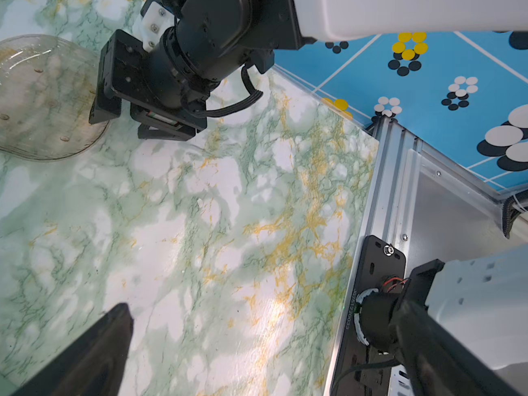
**what's the forward distance to the aluminium frame post near (393, 170) from the fingertips along the tool axis**
Roughly 13.9 in ahead of the tips.

**Lateral shift needed to align the end effector with the aluminium frame post near (393, 170)?**
Around 9.1 in right.

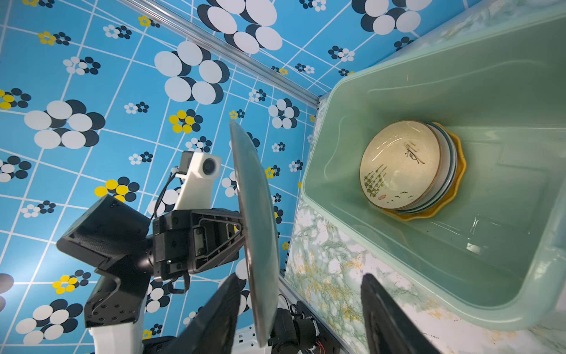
**what's the forward distance to the cream plate near (398, 165) from the fingertips along the tool axis**
Roughly 12.4 in ahead of the tips.

**Lateral shift needed to align the end effector with the cream plate near (398, 165)?**
Around 8.5 in right.

